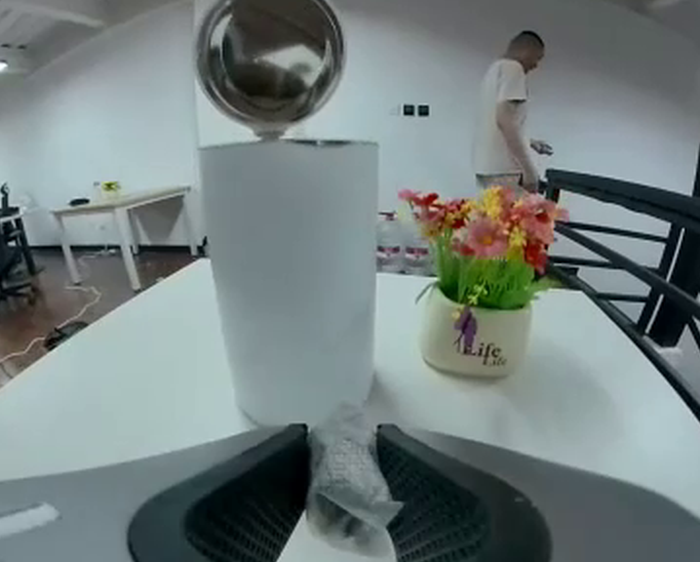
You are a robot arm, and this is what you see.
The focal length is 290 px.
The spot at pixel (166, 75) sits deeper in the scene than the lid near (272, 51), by two hundred one centimetres.
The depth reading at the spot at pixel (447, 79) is two hundred four centimetres.
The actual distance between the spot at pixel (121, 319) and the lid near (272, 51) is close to forty-one centimetres.
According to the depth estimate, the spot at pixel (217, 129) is two hundred twenty-nine centimetres from the camera.
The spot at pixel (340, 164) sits sixteen centimetres from the camera.
